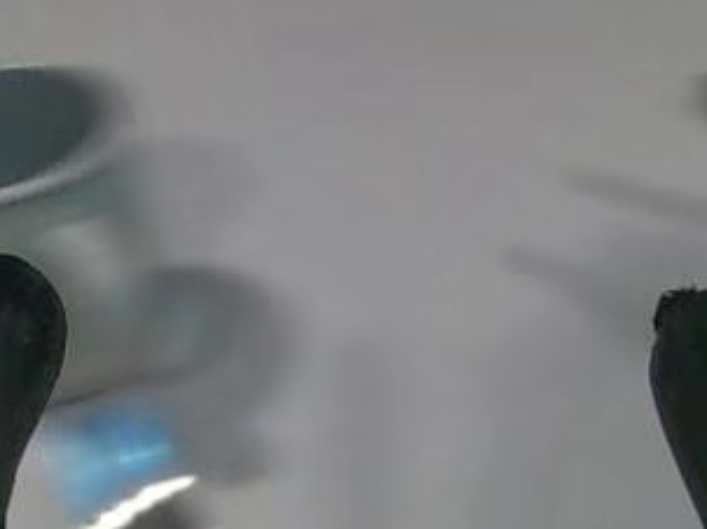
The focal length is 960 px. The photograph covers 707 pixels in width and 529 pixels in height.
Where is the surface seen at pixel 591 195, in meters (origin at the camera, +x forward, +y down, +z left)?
(0.365, -0.026, -0.088)

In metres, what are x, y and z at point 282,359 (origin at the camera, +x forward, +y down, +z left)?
(0.299, 0.030, 0.023)

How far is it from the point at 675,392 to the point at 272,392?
0.645 ft

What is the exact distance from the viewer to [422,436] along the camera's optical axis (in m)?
0.274

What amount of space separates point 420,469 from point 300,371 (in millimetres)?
51

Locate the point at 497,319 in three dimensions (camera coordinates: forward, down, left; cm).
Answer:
(31.2, 1.8, -4.6)

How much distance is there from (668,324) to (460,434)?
0.574ft

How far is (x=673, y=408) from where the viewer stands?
10.4cm

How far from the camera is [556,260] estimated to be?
0.336 m

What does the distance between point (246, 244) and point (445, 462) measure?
117 mm

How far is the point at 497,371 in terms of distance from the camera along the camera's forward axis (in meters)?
0.293

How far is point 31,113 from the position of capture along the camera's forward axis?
271mm

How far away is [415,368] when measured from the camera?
29.5cm

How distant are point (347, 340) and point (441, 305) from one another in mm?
35

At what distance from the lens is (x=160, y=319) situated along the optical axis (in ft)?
1.030

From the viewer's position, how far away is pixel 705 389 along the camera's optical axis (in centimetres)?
9.6

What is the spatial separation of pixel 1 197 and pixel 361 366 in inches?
4.76

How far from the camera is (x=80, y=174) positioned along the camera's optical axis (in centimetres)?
24.1
